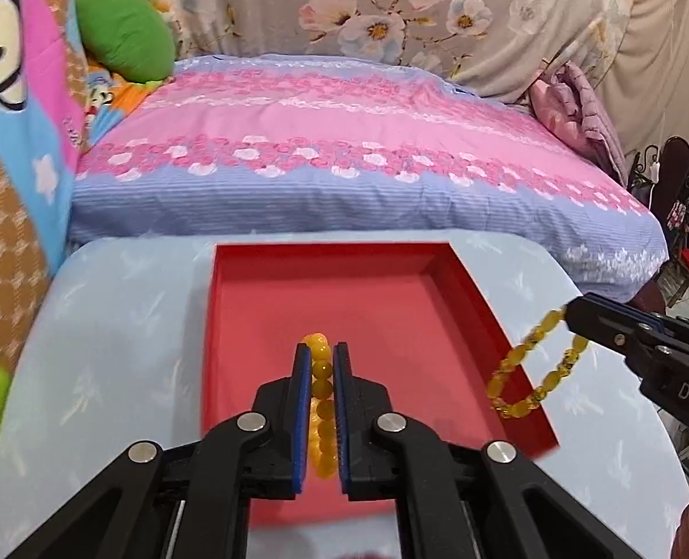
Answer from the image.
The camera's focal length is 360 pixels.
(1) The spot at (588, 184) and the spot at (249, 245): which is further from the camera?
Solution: spot at (588, 184)
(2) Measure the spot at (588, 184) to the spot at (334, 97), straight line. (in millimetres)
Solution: 661
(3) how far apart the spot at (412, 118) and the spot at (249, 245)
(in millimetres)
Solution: 573
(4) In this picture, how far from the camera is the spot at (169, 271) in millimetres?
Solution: 343
